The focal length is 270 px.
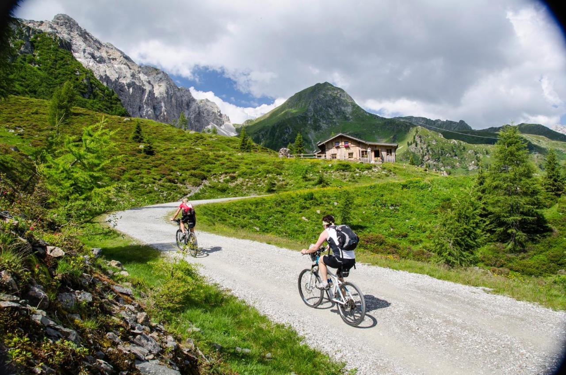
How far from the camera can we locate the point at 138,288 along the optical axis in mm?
7379

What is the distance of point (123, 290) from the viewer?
6141 millimetres

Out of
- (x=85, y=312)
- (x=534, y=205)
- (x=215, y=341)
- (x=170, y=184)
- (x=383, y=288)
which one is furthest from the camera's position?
(x=170, y=184)

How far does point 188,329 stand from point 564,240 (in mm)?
34443

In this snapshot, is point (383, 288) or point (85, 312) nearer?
point (85, 312)

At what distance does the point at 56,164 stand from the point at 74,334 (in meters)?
9.13

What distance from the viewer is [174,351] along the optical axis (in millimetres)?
4477

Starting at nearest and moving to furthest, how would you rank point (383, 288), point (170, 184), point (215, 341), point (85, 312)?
1. point (85, 312)
2. point (215, 341)
3. point (383, 288)
4. point (170, 184)

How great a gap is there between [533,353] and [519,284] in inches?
198

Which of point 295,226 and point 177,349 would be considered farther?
point 295,226

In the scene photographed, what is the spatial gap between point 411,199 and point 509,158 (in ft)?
34.6

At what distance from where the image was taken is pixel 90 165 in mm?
10742

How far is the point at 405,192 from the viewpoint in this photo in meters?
35.4

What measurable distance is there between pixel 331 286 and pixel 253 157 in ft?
184

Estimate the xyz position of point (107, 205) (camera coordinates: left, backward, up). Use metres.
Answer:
(6.57, -9.96, -0.69)

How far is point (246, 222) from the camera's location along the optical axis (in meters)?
27.7

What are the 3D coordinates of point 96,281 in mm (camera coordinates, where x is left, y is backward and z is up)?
(3844, -5496, -1938)

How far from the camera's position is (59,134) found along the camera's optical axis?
40.2 feet

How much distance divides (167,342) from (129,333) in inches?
26.3

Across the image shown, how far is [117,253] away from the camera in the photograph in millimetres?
12203

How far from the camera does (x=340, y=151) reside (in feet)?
221

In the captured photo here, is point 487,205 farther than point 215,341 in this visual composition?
Yes

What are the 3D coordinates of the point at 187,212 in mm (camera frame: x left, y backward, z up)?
(4883, -13594, -1274)
